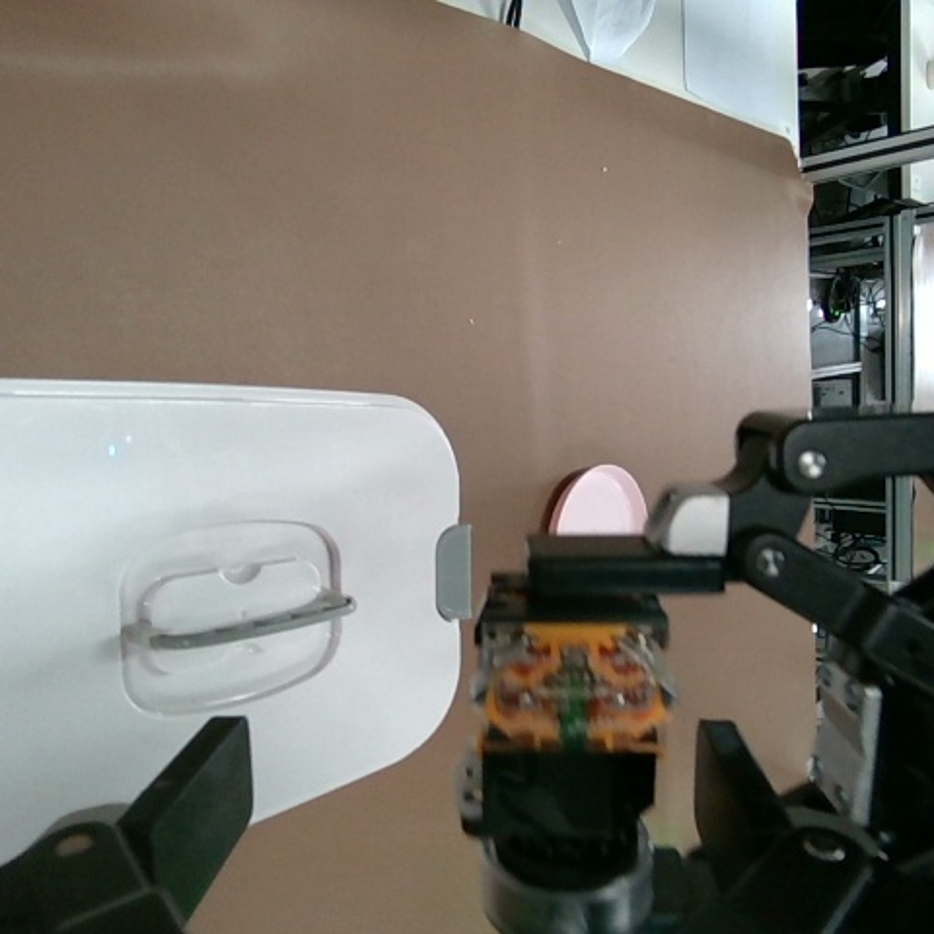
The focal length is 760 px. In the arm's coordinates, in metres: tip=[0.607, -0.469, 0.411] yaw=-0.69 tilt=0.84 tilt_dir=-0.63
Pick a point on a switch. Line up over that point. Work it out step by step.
Switch: at (574, 703)
Spot straight below the gripper: (472, 760)
Error right in the image: about 0.006 m
Error up in the image: about 0.016 m
Image right, in the arm's axes = (cos(yaw), sin(yaw)) = (cos(-0.69), sin(-0.69)) = (0.771, -0.637)
Image up, in the arm's axes = (-sin(yaw), cos(yaw)) = (0.637, 0.771)
Move = error right * image right + error up * image up = 0.006 * (0.771, -0.637) + 0.016 * (0.637, 0.771) = (0.015, 0.009) m
Target = tip + move = (0.607, -0.469) + (0.015, 0.009) = (0.622, -0.460) m
Distance to move = sqrt(0.015^2 + 0.009^2) = 0.017 m
Lined up before moving (within 0.02 m)? 0.017 < 0.02, so yes
